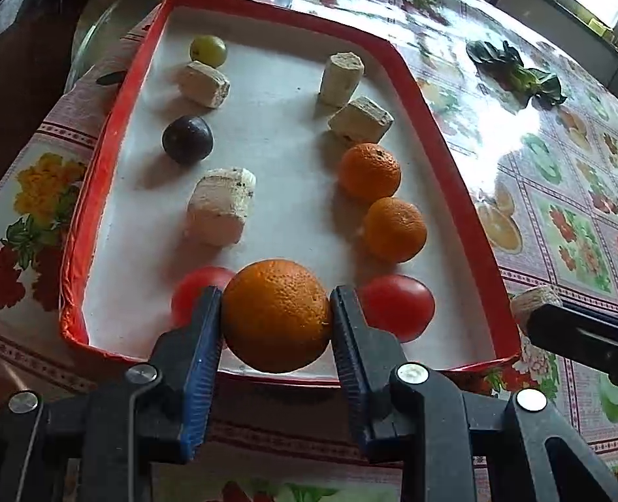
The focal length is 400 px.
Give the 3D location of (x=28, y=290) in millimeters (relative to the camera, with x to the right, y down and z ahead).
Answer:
(-123, 22, 147)

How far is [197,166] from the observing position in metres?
0.209

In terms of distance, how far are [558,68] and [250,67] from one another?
0.592m

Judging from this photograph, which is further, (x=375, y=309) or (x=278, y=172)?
(x=278, y=172)

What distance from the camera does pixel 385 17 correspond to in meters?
0.430

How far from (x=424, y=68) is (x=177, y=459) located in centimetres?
43.1

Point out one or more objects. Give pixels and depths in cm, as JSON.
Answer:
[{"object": "red tray", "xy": [453, 170], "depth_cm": 24.9}, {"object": "tabletop", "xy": [577, 184], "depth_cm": 38.7}, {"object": "orange", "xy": [276, 316], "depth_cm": 10.4}]

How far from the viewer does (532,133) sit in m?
0.409

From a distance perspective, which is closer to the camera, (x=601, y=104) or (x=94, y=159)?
(x=94, y=159)

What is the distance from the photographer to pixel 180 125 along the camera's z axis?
19.3cm

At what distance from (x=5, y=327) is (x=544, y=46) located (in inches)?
32.30

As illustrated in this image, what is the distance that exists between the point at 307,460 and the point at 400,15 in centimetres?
49.8

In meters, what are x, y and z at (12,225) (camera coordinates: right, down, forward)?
(-0.143, -0.008, 0.157)

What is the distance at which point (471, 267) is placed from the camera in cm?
22.2

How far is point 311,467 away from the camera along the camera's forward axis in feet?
0.485

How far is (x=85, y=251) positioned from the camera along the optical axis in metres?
0.142

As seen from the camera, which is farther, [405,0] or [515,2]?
[515,2]

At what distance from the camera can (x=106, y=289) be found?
154mm
